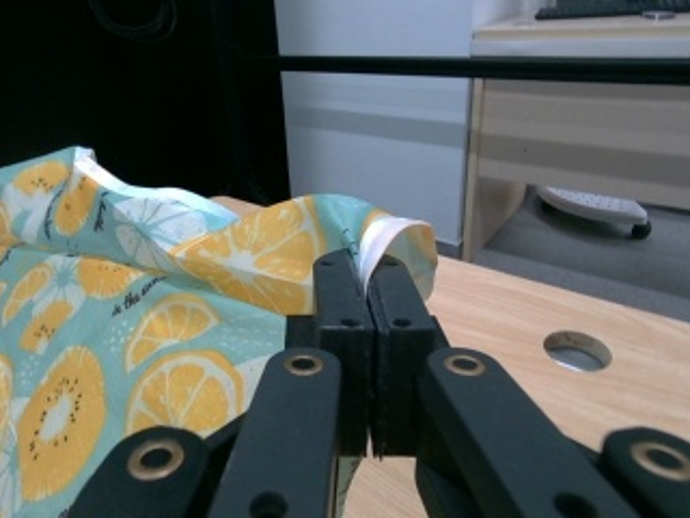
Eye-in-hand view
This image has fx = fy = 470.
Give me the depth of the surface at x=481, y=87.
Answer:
roughly 134.7 centimetres
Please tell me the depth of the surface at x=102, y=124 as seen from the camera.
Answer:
roughly 119.8 centimetres
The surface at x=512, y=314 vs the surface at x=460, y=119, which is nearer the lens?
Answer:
the surface at x=512, y=314
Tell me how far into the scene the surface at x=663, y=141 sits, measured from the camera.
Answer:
roughly 119.0 centimetres
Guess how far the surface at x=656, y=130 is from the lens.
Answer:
roughly 118.6 centimetres
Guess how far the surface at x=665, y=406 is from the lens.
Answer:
roughly 34.0 centimetres
